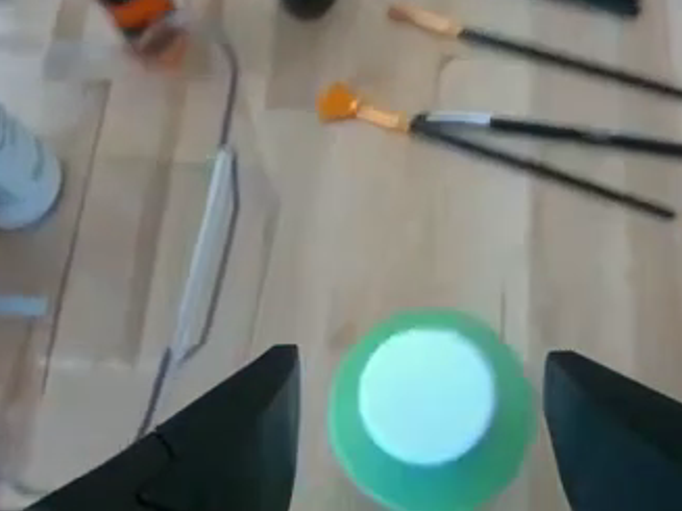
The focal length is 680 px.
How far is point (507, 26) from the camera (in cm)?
35.0
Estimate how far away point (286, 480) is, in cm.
9.6
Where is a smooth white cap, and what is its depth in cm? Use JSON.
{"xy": [428, 380], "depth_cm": 13.6}
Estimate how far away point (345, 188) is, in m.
0.332
